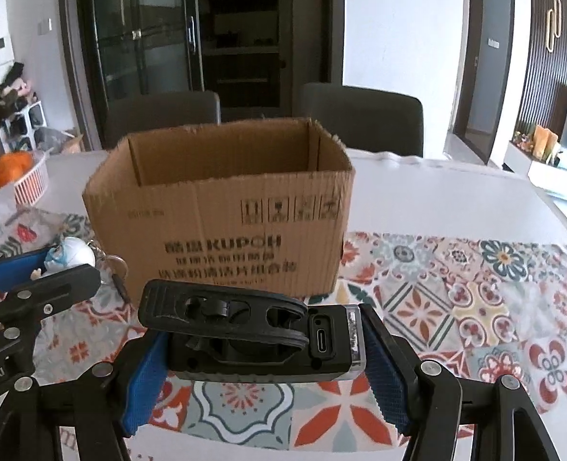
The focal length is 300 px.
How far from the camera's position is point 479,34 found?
2401mm

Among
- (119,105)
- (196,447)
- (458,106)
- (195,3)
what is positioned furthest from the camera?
(458,106)

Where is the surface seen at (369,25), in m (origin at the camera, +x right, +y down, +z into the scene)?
(0.413, -0.939, 1.096)

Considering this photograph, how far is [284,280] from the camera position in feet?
0.971

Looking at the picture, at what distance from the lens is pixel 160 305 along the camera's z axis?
83mm

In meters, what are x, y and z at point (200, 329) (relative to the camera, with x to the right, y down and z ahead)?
(-0.024, 0.029, 0.081)

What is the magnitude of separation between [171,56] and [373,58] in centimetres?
105.8

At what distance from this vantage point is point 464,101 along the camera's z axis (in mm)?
2924

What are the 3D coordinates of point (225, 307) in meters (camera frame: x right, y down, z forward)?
(-0.017, 0.023, 0.086)

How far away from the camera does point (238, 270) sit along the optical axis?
278 mm

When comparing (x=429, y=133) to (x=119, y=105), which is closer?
(x=119, y=105)

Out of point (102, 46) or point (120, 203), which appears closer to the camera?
point (120, 203)

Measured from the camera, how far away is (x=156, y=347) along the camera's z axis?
86 millimetres

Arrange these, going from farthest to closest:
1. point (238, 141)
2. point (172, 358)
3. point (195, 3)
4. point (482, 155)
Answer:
point (482, 155)
point (195, 3)
point (238, 141)
point (172, 358)

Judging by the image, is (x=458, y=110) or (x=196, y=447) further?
(x=458, y=110)

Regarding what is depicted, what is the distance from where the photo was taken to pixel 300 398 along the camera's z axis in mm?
232

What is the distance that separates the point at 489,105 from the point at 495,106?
9.4 centimetres

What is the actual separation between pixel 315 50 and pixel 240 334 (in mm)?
1653

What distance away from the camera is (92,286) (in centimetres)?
13.1

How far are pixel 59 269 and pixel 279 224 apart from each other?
0.567ft

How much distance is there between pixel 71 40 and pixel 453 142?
3.657m

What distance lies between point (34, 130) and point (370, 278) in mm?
2098

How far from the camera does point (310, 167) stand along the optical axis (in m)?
0.371
